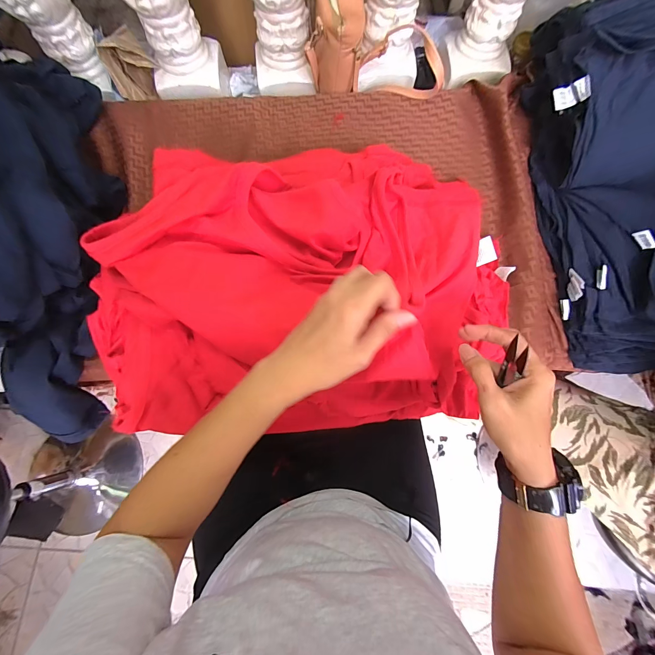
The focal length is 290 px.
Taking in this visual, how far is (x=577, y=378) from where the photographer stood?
1.15 meters

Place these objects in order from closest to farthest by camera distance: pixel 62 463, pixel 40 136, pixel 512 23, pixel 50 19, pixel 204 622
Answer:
pixel 204 622
pixel 40 136
pixel 50 19
pixel 512 23
pixel 62 463

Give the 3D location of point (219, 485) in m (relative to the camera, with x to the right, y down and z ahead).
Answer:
(-0.110, 0.161, 0.298)

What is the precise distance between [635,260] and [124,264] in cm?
74.5

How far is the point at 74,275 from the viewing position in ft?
1.30

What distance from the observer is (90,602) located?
0.21 meters

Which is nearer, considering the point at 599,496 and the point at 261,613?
the point at 261,613

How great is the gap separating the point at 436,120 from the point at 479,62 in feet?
0.59

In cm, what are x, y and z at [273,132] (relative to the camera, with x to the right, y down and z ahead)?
(-10.1, -36.1, 54.2)

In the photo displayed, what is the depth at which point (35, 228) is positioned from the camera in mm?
349

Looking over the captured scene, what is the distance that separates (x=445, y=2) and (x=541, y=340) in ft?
3.35

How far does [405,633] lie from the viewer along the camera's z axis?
8.98 inches

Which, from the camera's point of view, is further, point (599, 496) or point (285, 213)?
point (599, 496)

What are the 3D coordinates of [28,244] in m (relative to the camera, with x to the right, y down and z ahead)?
(-0.356, -0.098, 0.348)

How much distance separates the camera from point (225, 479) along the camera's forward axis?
299 mm

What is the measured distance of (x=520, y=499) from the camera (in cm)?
27.1

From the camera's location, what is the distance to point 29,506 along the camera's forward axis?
72.1 cm

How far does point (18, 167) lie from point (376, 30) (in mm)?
626

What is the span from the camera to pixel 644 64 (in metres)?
0.44

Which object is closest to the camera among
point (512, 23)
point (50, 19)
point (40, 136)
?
point (40, 136)

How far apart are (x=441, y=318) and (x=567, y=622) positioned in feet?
1.00

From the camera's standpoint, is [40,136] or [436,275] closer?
[436,275]

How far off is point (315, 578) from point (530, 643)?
20.8 centimetres
